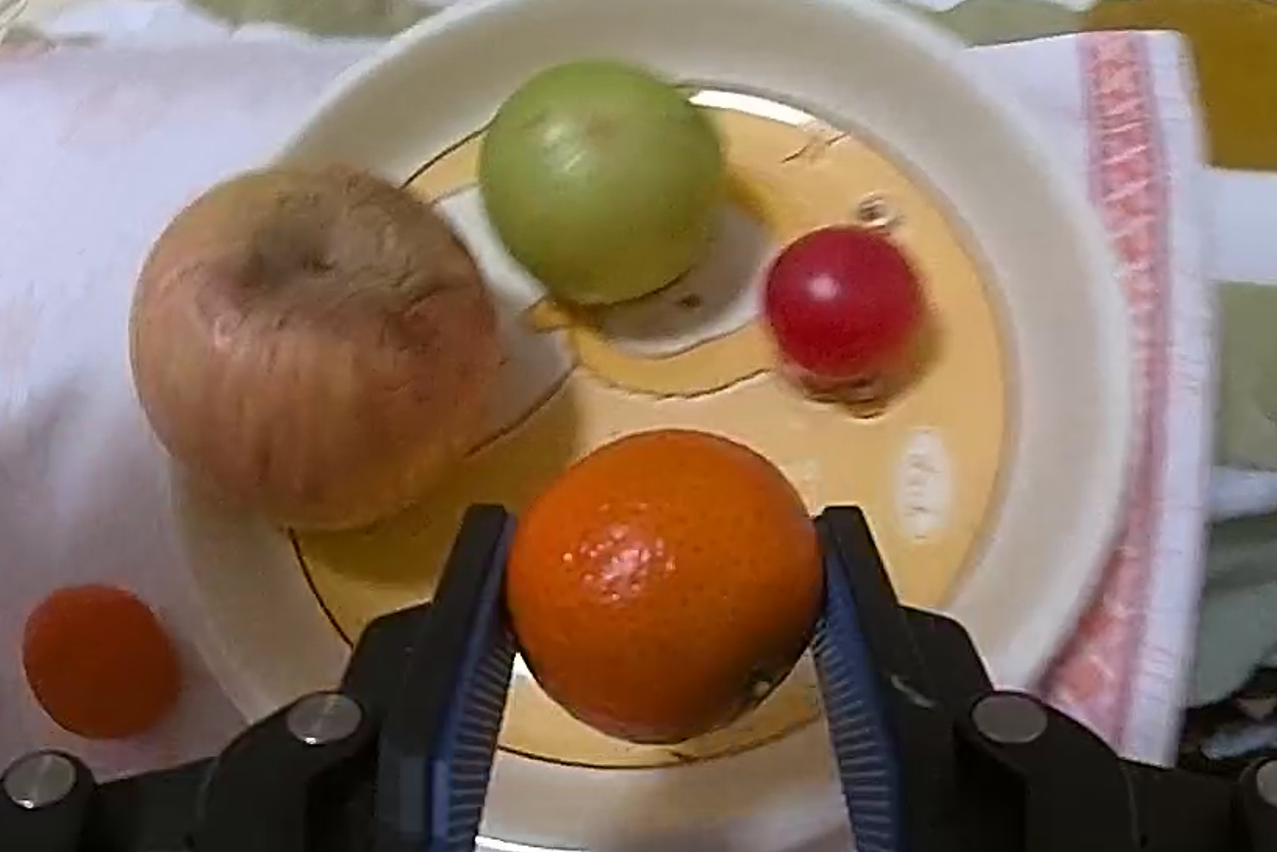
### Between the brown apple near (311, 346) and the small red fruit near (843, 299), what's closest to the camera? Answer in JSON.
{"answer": "brown apple"}

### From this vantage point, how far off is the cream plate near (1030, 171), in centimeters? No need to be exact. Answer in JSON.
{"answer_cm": 19}

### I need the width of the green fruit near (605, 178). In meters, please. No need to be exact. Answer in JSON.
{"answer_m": 0.05}

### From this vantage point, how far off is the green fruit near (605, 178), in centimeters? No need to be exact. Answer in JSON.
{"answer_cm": 18}

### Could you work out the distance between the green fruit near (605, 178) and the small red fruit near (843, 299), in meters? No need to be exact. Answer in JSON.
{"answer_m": 0.05}

